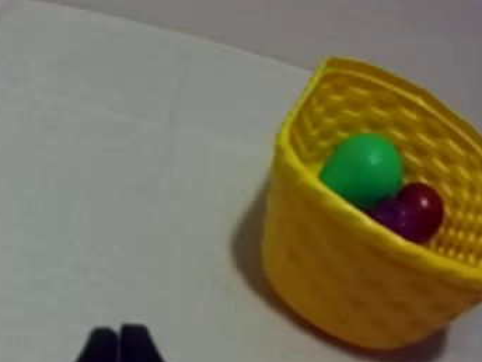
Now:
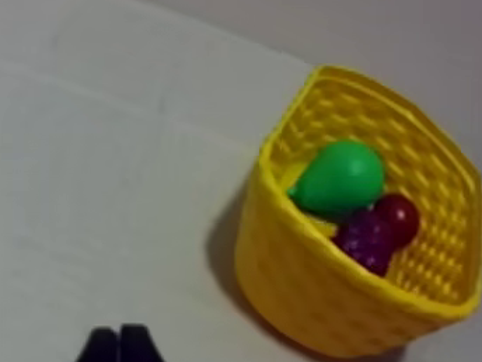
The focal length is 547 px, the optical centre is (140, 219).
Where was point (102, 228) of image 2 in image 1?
[121, 235]
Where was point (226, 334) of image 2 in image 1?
[260, 333]
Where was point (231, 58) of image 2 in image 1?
[237, 72]
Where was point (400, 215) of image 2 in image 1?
[423, 203]
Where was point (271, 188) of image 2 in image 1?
[294, 167]
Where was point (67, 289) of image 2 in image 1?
[89, 297]
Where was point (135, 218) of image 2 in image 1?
[154, 224]
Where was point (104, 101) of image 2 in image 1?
[113, 117]
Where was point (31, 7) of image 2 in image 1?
[33, 36]
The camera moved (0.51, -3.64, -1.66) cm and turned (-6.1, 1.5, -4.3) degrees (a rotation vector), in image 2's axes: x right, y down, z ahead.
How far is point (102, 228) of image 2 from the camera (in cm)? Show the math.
In image 1: (121, 235)
Lens distortion: small
Corrected for the turn = (121, 235) rotated by (6.1, -1.5, 4.3) degrees = (108, 175)
Disparity in y = 175 − 228 = -53 px
Pixels from centre = 175 − 219 = -44 px
Depth = (focal length × move down − pixels from centre × move ahead) ÷ disparity = (547 × (-3.64) − (-44) × (-1.66)) ÷ (-53) = (-1991.08 − 73.04) ÷ (-53) = -2064.12 ÷ (-53) = 38.9 cm
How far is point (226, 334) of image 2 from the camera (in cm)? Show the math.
In image 1: (260, 333)
Lens distortion: small
Corrected for the turn = (260, 333) rotated by (6.1, -1.5, 4.3) degrees = (237, 281)
Disparity in y = 281 − 334 = -53 px
Pixels from centre = 281 − 219 = 62 px
Depth = (focal length × move down − pixels from centre × move ahead) ÷ disparity = (547 × (-3.64) − 62 × (-1.66)) ÷ (-53) = (-1991.08 − (-102.92)) ÷ (-53) = -1888.16 ÷ (-53) = 35.6 cm
